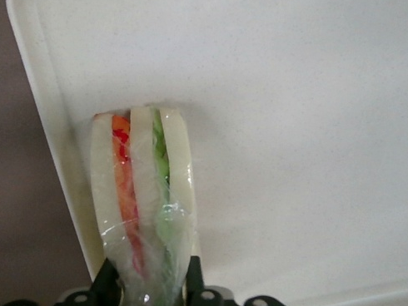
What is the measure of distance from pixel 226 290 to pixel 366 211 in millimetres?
122

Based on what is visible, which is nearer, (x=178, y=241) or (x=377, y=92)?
(x=178, y=241)

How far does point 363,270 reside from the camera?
234mm

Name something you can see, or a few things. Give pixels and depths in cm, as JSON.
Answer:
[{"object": "sandwich", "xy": [141, 192], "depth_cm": 14.7}]

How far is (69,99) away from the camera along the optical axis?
18.1 cm

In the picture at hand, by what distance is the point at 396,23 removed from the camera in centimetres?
18.7

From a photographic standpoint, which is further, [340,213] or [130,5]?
[340,213]

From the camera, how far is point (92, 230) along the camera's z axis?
0.663 feet

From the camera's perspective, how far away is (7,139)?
187 mm

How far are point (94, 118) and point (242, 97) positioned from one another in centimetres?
8.5

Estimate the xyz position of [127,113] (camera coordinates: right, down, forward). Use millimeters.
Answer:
(-44, -23, 186)

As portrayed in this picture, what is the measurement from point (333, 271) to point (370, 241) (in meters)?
0.034

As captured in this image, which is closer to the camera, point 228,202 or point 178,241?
point 178,241

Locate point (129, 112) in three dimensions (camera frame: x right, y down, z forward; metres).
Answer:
(-0.043, -0.023, 0.186)

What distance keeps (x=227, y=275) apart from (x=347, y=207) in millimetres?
93

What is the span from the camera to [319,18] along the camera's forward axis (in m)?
0.182

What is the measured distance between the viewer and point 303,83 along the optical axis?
0.192 m

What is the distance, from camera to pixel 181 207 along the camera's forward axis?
0.148 metres
